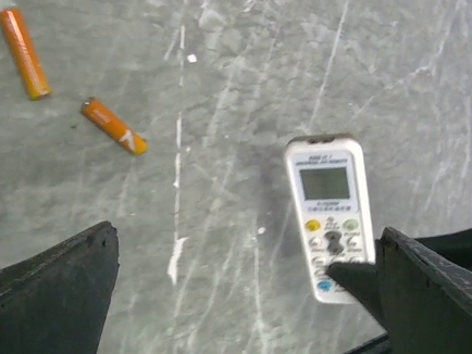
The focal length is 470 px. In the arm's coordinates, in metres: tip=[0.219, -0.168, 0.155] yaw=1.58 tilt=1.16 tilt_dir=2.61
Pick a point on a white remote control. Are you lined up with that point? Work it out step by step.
White remote control: at (325, 166)
Going straight down, the gripper lands at: (40, 212)
Offset right in the image ~ 0.132 m
Offset up in the image ~ 0.028 m
Image right, in the arm's axes = (cos(yaw), sin(yaw)) = (cos(1.58), sin(1.58)) = (-0.009, 1.000)
Image up, in the arm's axes = (-sin(yaw), cos(yaw)) = (-1.000, -0.009)
Move = offset right * image right + offset up * image up = 0.132 * (-0.009, 1.000) + 0.028 * (-1.000, -0.009) = (-0.029, 0.132) m
Goal = tip + move = (0.219, -0.168) + (-0.029, 0.132) = (0.190, -0.036) m
Length of the move = sqrt((-0.029)**2 + 0.132**2) = 0.135 m
Lined up (within 0.02 m)? 0.135 >= 0.02, so no
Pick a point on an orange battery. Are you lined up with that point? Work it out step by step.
Orange battery: at (11, 22)
Going straight down, the gripper lands at: (40, 212)
Offset right in the image ~ -0.020 m
Offset up in the image ~ 0.092 m
Image right, in the arm's axes = (cos(yaw), sin(yaw)) = (cos(1.58), sin(1.58)) = (-0.009, 1.000)
Image up, in the arm's axes = (-sin(yaw), cos(yaw)) = (-1.000, -0.009)
Move = offset right * image right + offset up * image up = -0.020 * (-0.009, 1.000) + 0.092 * (-1.000, -0.009) = (-0.092, -0.021) m
Goal = tip + move = (0.219, -0.168) + (-0.092, -0.021) = (0.127, -0.189) m
Length of the move = sqrt((-0.092)**2 + (-0.021)**2) = 0.094 m
Lined up (within 0.02 m)? 0.094 >= 0.02, so no
